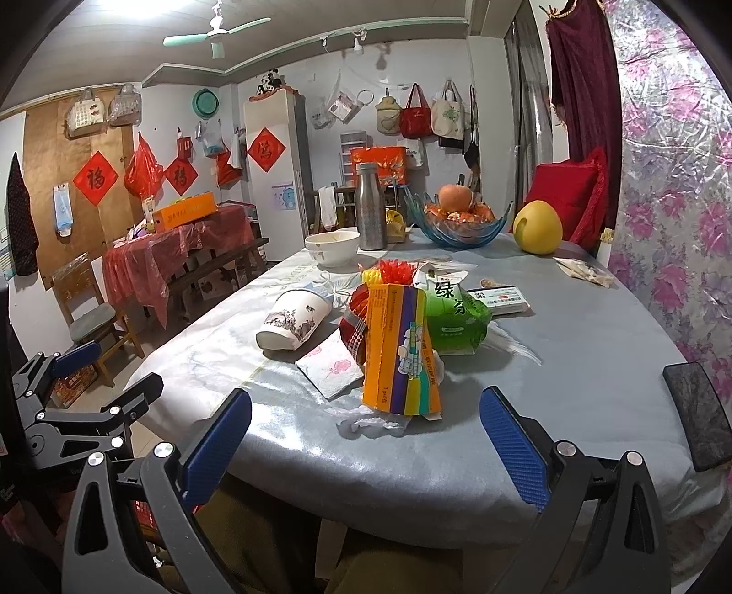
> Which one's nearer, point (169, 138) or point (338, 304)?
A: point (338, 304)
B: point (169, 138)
A: point (338, 304)
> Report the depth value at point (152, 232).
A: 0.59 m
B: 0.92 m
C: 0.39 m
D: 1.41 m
D: 1.41 m
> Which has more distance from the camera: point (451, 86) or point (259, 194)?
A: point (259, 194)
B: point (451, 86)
A: point (259, 194)
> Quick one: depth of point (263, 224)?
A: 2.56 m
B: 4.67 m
A: 2.56 m
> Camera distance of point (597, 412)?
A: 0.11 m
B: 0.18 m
B: 0.18 m
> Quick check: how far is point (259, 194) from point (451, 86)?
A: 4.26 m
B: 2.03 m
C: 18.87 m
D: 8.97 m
B: 2.03 m
